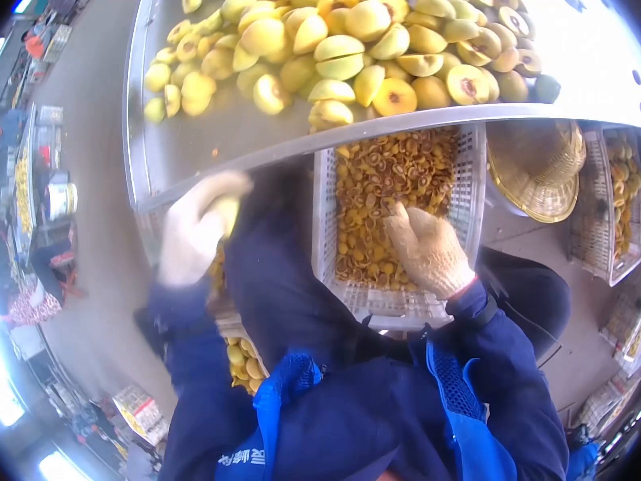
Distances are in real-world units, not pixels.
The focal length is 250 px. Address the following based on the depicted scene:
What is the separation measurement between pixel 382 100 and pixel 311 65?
112 millimetres

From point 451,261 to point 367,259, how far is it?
1.415ft

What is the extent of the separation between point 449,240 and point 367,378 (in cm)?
20.9

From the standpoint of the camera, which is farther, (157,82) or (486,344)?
(157,82)

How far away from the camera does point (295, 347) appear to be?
0.396 m

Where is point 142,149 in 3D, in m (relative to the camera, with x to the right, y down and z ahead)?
(-0.396, -0.200, 0.416)

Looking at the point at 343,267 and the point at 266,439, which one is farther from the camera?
the point at 343,267

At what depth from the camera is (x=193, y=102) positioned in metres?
0.363

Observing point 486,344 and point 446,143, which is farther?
point 446,143

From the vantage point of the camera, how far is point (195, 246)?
239mm

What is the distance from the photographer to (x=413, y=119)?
27.9 cm

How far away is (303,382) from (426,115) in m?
0.447

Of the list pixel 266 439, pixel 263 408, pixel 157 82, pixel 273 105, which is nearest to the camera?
pixel 266 439

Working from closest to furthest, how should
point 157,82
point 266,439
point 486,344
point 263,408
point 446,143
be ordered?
1. point 266,439
2. point 263,408
3. point 486,344
4. point 157,82
5. point 446,143

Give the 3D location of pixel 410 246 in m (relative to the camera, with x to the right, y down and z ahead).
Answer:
(0.113, 0.008, 0.297)

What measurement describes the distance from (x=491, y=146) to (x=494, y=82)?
0.661 ft

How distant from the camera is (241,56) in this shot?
0.275 m

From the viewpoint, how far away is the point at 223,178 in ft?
0.874

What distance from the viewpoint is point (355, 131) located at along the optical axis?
296 mm

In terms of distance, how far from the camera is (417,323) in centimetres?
52.3

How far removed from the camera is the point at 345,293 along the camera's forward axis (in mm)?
686

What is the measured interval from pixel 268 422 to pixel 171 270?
194mm

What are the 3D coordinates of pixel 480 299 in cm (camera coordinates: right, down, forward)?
(20.9, 7.7, 26.7)
